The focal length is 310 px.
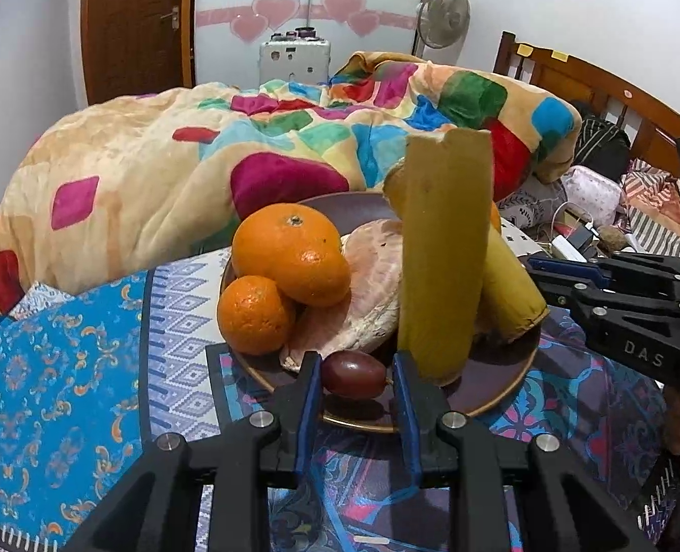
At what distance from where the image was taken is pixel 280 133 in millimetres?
499

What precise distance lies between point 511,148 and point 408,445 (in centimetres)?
57.6

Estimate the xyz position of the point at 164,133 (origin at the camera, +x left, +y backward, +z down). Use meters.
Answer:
(0.309, -0.441, -0.246)

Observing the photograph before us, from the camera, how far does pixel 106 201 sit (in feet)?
1.093

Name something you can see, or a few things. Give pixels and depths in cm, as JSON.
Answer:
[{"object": "dark red grape", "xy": [353, 373], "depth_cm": 11.1}, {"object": "dark plate", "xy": [492, 386], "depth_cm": 13.2}, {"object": "colourful blanket", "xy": [258, 152], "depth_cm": 35.8}, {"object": "peeled pinkish fruit", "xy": [367, 289], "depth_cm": 14.3}, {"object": "wooden headboard", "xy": [588, 86], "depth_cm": 79.1}]

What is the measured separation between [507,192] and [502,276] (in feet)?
1.553

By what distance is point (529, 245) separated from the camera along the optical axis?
0.243m

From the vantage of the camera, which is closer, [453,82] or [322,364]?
[322,364]

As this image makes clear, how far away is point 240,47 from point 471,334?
199.0 centimetres

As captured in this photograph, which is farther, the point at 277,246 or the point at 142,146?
the point at 142,146

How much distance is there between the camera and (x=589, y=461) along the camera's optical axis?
110 millimetres

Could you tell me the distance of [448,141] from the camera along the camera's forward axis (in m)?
0.093

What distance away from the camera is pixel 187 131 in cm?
45.5

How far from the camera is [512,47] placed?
1.060 meters

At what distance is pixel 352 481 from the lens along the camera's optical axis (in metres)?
0.117

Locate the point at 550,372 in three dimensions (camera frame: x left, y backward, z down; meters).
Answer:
(-0.130, -0.156, 0.060)

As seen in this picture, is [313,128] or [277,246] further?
[313,128]

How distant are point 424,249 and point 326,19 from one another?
2.042 metres
